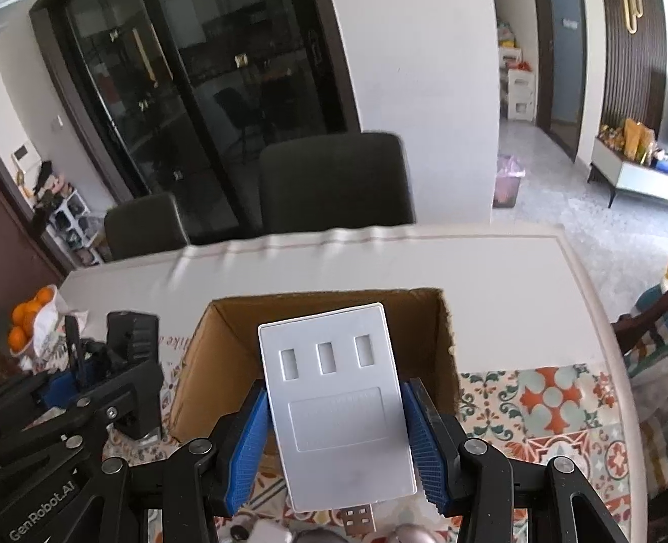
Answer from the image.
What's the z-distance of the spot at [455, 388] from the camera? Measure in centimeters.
19.3 cm.
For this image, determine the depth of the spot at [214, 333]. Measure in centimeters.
30.7 cm.
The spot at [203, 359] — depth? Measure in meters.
0.282 m.
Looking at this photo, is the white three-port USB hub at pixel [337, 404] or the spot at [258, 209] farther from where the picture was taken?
The spot at [258, 209].
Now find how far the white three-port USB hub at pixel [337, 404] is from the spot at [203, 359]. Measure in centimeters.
22.5 cm.
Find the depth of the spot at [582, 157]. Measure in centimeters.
182.7 cm.
